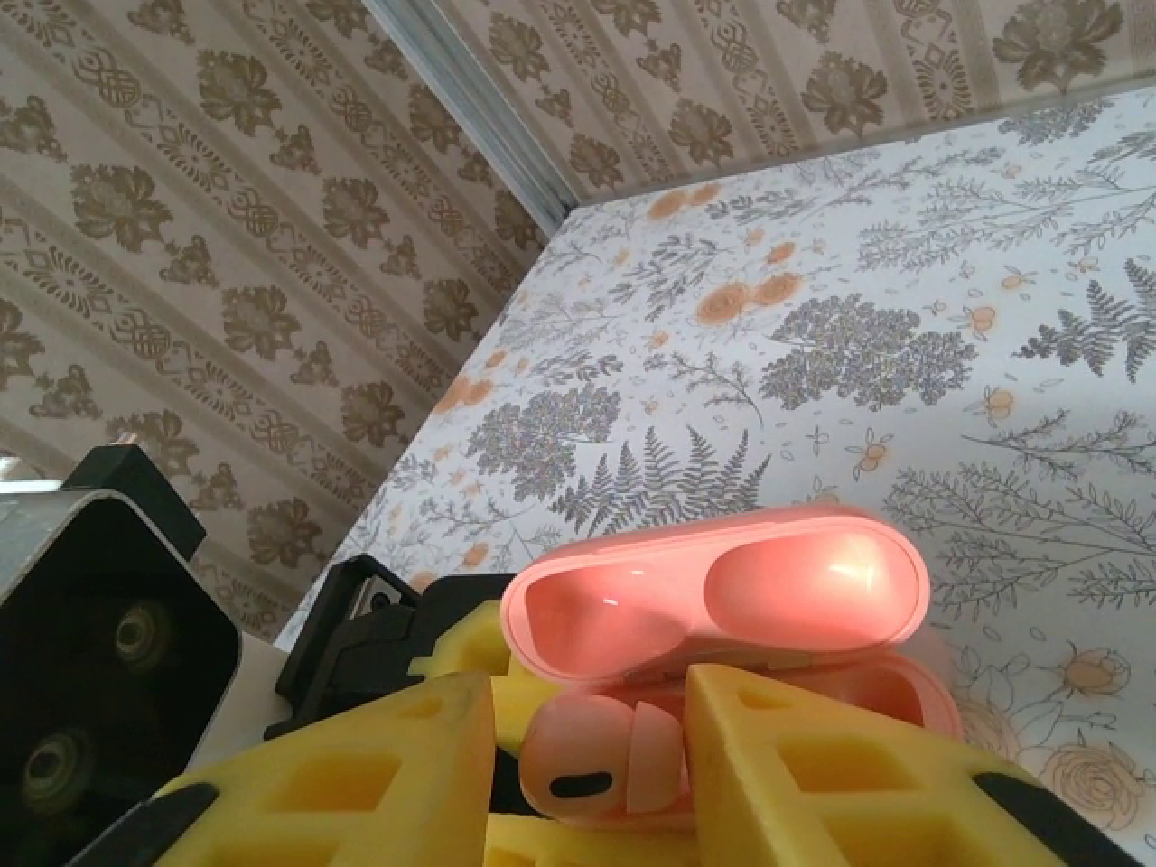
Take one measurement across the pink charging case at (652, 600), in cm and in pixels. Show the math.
True size ≈ 5.9 cm
Edge pixels: (500, 615), (927, 575)
Apparent size = √((927 − 500)² + (615 − 575)²) = 429 px
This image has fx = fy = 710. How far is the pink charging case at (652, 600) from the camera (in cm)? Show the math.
Distance = focal length × true size ÷ apparent size = 710 × 5.9 ÷ 429 = 9.8 cm
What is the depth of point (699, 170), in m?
0.692
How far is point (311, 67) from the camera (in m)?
0.640
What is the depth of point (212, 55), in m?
0.585
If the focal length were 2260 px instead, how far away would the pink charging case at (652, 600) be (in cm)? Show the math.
Distance = focal length × true size ÷ apparent size = 2260 × 5.9 ÷ 429 = 31.1 cm
